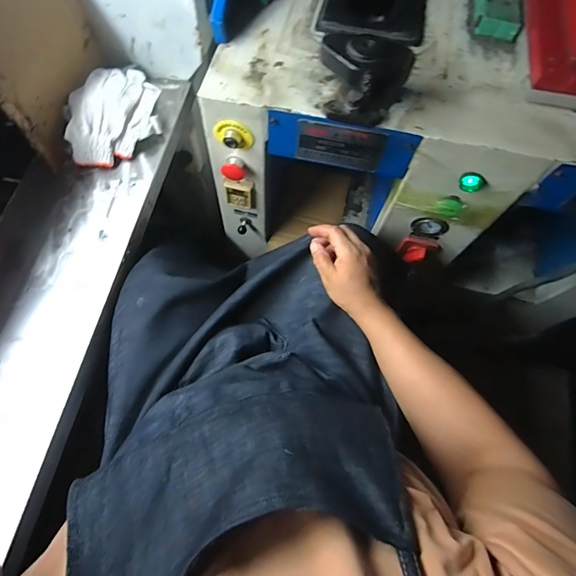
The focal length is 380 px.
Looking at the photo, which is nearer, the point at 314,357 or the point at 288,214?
the point at 314,357

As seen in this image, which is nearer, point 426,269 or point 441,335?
point 426,269

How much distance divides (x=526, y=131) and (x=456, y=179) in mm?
96

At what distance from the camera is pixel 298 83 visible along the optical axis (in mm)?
508

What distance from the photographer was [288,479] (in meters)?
0.234

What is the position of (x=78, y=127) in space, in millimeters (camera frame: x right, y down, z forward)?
(-352, -271, 601)

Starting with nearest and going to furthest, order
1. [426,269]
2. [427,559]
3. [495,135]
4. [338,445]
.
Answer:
[427,559] → [338,445] → [495,135] → [426,269]

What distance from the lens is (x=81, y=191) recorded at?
2.055 feet

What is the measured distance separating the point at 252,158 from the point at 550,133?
1.321 ft

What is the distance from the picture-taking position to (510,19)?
528 mm

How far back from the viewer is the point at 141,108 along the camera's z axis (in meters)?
0.641

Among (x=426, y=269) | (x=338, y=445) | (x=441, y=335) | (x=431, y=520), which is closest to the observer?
(x=431, y=520)

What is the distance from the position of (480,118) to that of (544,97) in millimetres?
81

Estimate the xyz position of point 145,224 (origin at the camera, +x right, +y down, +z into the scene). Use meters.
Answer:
(-0.250, -0.113, 0.648)

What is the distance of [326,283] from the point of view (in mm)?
520

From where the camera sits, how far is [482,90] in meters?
0.514

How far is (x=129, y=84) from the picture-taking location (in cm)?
63.7

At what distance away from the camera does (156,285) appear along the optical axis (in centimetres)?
57.7

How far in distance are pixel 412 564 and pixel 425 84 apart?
21.07 inches

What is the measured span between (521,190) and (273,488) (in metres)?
0.516

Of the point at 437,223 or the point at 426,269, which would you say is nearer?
the point at 437,223

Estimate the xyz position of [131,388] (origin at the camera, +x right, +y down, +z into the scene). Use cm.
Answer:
(-20.1, 12.6, 49.2)

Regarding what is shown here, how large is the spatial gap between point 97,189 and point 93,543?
551 mm
